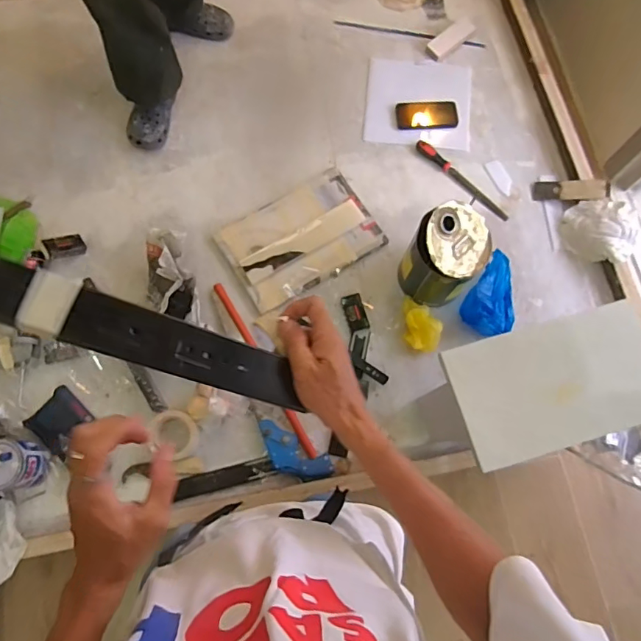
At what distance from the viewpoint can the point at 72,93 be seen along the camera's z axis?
1.345 m

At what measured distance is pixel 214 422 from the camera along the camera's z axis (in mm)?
1023

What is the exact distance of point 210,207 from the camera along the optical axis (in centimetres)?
123.5

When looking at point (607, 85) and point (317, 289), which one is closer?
point (317, 289)

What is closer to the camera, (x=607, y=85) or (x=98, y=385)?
(x=98, y=385)

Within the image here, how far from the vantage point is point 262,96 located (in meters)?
1.374

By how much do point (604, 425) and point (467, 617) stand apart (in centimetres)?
52.8

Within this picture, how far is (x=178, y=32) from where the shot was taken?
1.394m

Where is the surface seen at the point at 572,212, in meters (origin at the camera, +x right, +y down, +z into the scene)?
(0.633, -0.272, 1.223)

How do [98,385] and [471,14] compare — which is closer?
[98,385]

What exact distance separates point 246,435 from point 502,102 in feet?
3.961

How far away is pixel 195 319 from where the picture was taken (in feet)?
3.604

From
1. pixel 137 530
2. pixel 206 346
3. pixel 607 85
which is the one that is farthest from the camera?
pixel 607 85

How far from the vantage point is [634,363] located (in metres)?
0.813

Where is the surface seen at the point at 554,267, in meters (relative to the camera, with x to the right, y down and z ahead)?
(0.589, -0.133, 1.222)

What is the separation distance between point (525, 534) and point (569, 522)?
13.3 cm

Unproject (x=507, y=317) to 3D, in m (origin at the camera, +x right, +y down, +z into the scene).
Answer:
(0.428, -0.006, 1.110)

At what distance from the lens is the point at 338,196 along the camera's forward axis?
4.071ft

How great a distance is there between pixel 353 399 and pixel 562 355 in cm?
53.3

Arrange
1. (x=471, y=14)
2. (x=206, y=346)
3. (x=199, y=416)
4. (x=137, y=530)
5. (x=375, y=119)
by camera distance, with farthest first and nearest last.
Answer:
(x=471, y=14) > (x=375, y=119) > (x=199, y=416) > (x=206, y=346) > (x=137, y=530)

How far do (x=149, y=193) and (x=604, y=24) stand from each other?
1.608 m

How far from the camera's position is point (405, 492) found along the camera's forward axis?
17.06 inches

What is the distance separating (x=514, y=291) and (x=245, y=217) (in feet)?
2.260
